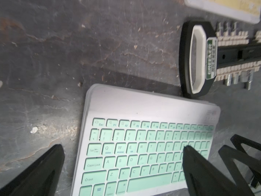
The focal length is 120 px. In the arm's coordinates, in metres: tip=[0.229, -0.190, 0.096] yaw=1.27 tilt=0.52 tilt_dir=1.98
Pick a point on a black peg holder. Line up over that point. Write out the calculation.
Black peg holder: pixel (241, 54)
Going straight down, the gripper lands at: (101, 120)
Error right in the picture ≈ 0.322 m
Error up in the picture ≈ 0.084 m
Picture right, in the arm's axes = (cos(yaw), sin(yaw)) = (cos(1.27), sin(1.27)) = (0.296, 0.955)
Picture up, in the arm's axes = (-sin(yaw), cos(yaw)) = (-0.955, 0.296)
Move = error right * picture right + error up * picture up = 0.322 * (0.296, 0.955) + 0.084 * (-0.955, 0.296) = (0.015, 0.332) m
New position = tip + move = (0.229, -0.190) + (0.015, 0.332) = (0.244, 0.142) m
Distance to move = sqrt(0.015^2 + 0.332^2) = 0.332 m
Lined up already (within 0.02 m)? 0.332 >= 0.02, so no
